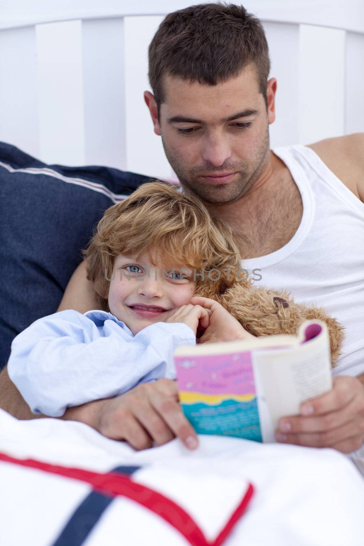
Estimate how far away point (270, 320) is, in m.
1.121
